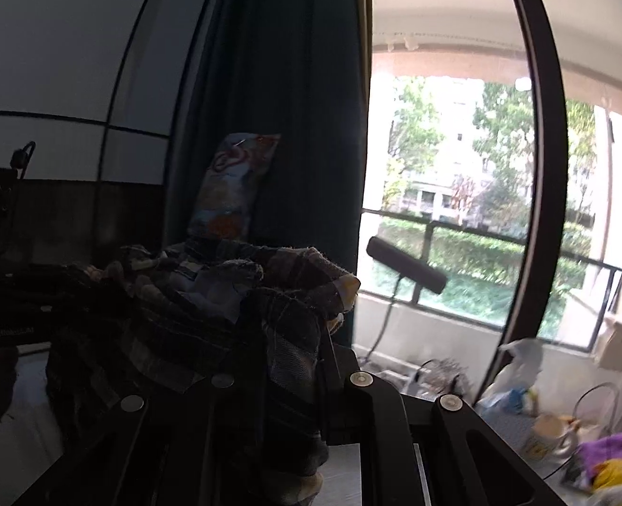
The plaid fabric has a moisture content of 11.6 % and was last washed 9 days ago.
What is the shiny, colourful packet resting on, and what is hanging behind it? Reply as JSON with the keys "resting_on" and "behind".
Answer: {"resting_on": "pile of plaid fabric", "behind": "dark curtain"}
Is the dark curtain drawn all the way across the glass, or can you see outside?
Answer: The curtain is pulled to one side, so the outside is visible through the glass.
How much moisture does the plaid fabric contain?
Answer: The plaid fabric has a moisture content of 11.6 %.
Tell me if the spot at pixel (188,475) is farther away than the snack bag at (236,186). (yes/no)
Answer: No.
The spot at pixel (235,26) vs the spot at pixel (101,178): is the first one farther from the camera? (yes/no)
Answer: Yes.
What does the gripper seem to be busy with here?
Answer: It seems to be reaching toward or handling the pile of plaid fabric in front of it.
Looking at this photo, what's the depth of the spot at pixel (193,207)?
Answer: 69.1 centimeters.
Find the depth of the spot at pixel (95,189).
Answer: 50.3 centimeters.
